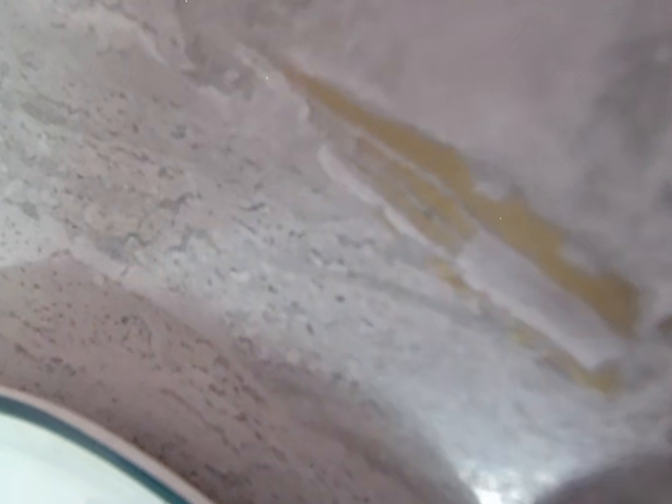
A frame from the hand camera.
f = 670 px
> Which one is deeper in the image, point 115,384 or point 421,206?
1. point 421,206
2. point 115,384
2
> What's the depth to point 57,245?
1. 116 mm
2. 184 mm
1
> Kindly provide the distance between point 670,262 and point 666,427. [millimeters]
19 mm
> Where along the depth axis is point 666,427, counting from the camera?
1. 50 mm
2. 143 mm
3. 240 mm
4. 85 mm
4
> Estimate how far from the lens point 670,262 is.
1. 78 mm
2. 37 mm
1
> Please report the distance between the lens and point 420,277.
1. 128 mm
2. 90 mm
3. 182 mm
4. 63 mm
2
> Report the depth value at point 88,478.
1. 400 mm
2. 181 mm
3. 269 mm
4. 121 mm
4
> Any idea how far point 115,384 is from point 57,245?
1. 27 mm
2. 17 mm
1
